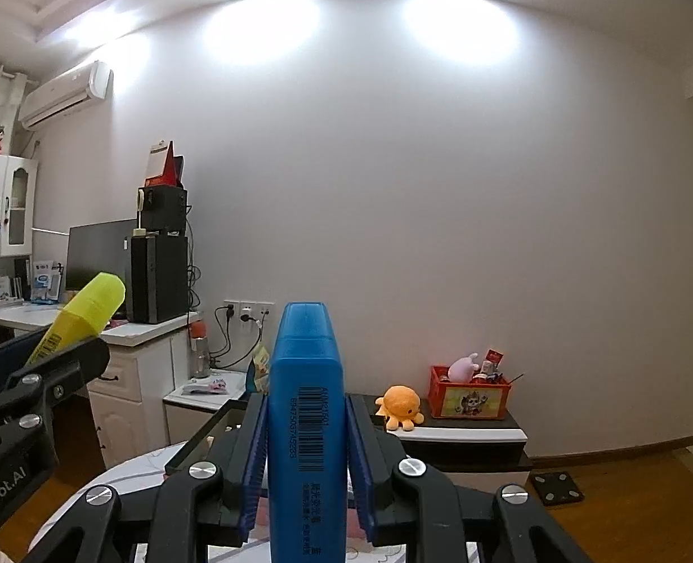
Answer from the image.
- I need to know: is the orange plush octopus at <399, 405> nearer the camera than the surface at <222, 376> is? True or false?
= true
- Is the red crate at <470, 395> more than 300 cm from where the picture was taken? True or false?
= false
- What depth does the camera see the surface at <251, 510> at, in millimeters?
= 66
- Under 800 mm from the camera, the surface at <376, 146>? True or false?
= false
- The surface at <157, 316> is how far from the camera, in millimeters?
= 1250
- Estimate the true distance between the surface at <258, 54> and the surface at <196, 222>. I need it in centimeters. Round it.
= 94
